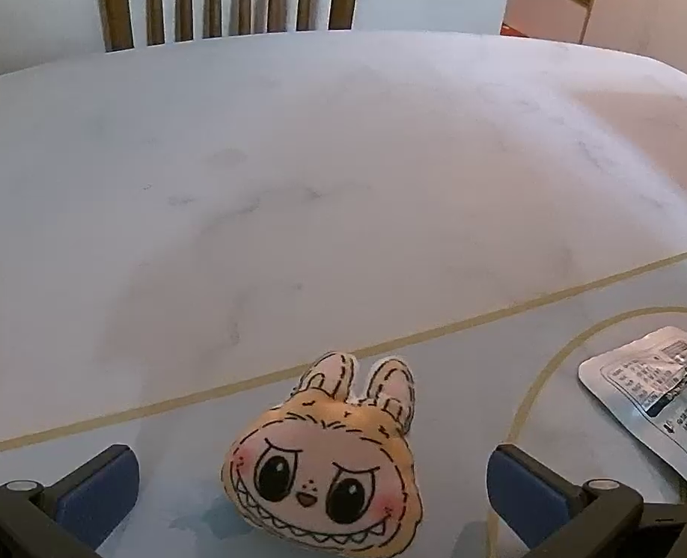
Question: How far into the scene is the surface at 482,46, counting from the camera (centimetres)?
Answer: The depth is 43.8 centimetres.

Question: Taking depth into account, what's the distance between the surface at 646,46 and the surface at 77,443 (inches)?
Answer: approx 100.0 inches

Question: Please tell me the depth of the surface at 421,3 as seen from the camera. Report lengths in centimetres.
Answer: I'd estimate 110.3 centimetres.

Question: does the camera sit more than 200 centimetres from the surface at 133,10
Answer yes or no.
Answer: no

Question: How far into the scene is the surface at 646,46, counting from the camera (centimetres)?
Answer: That's 199.9 centimetres.

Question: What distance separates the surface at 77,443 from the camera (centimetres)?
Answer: 15.2 centimetres or so.

